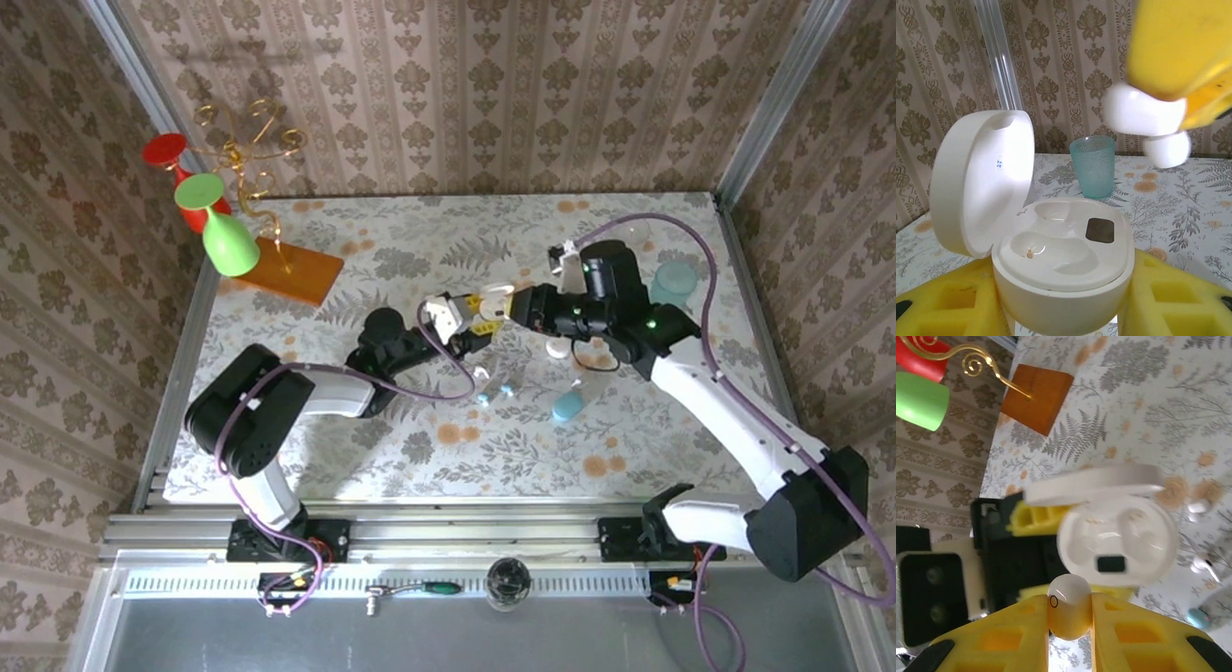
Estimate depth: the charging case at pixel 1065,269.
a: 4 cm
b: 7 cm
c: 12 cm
b: 7 cm

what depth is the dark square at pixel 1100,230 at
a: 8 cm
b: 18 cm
a: 8 cm

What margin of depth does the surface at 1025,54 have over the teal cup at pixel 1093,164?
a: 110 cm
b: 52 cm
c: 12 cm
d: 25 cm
d: 25 cm

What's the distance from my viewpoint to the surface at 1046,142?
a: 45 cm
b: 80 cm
b: 80 cm

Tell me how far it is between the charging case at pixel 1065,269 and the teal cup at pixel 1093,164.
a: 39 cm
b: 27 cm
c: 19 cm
a: 39 cm

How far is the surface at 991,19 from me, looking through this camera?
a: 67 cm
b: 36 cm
a: 67 cm

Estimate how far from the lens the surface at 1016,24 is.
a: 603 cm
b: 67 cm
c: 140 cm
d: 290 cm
b: 67 cm

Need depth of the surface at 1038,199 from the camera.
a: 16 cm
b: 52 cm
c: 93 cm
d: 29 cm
b: 52 cm

